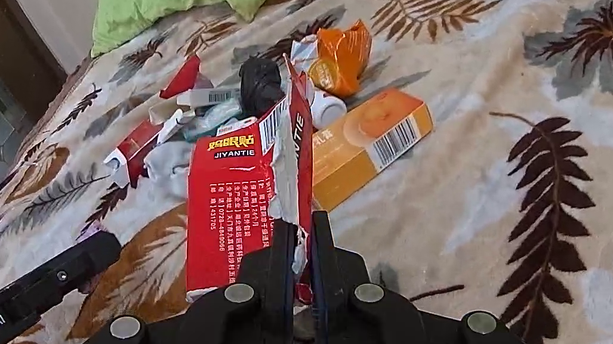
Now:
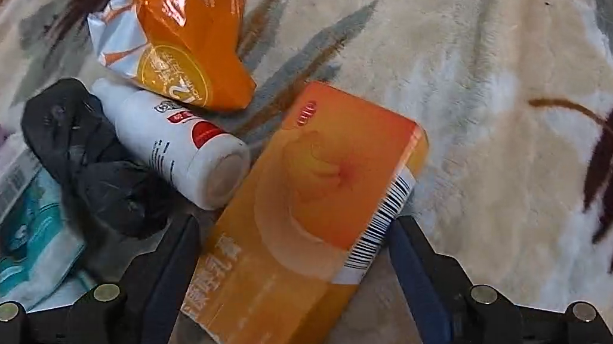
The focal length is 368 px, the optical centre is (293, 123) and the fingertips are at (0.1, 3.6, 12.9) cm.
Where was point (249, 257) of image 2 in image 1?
[334, 138]
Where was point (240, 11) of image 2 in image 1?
[363, 61]
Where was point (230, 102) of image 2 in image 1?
[346, 91]
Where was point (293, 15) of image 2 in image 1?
[389, 70]
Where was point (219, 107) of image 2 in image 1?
[340, 92]
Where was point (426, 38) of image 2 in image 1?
[447, 85]
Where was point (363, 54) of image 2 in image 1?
[415, 89]
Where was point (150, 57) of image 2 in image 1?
[316, 65]
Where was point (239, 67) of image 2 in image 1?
[356, 82]
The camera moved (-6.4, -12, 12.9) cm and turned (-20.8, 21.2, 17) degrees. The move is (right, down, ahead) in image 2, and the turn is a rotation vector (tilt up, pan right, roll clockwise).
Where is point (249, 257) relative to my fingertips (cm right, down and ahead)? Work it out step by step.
Same point in image 1: (334, 138)
Lens distortion: small
Without the rotation = (334, 138) rotated by (20.8, -21.2, -17) degrees = (176, 7)
Disparity in y = 7 - 257 = -250 px
Pixels from centre = 7 - 123 = -116 px
Depth = (focal length * move down - pixels from centre * move ahead) / disparity = (368 * (-12) - (-116) * 12.9) / (-250) = (-4416 - (-1496.4)) / (-250) = -2919.6 / (-250) = 11.7 cm
Right of the camera ≈ -1.5 cm
Down from the camera ≈ 4.5 cm
From the fingertips = (right, down, depth) - fingertips = (-1.5, 4.5, 11.7) - (0.1, 3.6, 12.9) = (-1.6, 0.9, -1.2) cm
Would closing now pinch that exact spot? yes
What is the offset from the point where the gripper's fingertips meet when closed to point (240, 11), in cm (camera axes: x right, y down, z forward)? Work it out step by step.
Same point in image 1: (363, 61)
Lens distortion: small
Without the rotation = (363, 61) rotated by (20.8, -21.2, -17) degrees = (179, -93)
Disparity in y = -93 - 11 = -104 px
Pixels from centre = -93 - 123 = -216 px
Depth = (focal length * move down - pixels from centre * move ahead) / disparity = (368 * (-12) - (-216) * 12.9) / (-104) = (-4416 - (-2786.4)) / (-104) = -1629.6 / (-104) = 15.7 cm
Right of the camera ≈ -2.4 cm
Down from the camera ≈ -5.0 cm
From the fingertips = (right, down, depth) - fingertips = (-2.4, -5.0, 15.7) - (0.1, 3.6, 12.9) = (-2.5, -8.6, 2.8) cm
Would closing now pinch that exact spot? no
